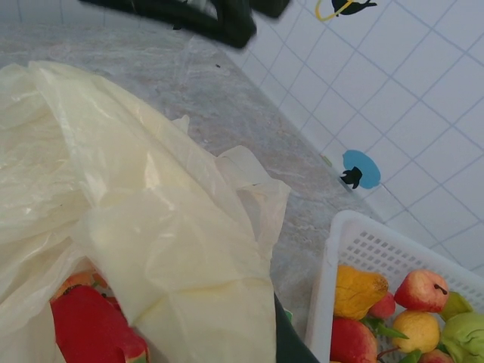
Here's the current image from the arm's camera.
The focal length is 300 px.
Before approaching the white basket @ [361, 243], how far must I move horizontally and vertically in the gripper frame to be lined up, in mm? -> right 146, down 167
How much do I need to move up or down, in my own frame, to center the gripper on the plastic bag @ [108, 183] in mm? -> up 39
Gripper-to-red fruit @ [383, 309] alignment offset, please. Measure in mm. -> right 171, down 235
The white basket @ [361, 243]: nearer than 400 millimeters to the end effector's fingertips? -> yes
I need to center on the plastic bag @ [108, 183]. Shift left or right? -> left
